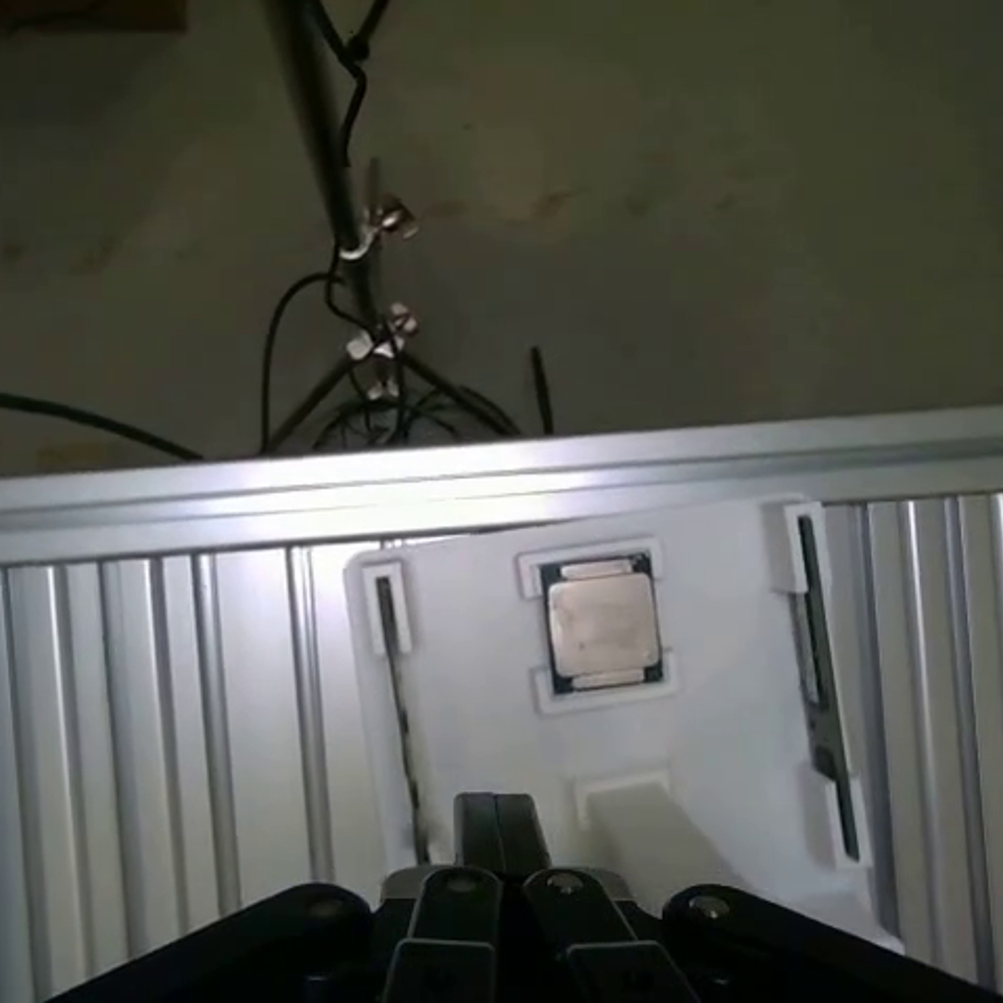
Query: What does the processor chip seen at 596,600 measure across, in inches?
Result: 1.7
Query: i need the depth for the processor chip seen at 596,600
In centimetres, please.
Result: 32.5
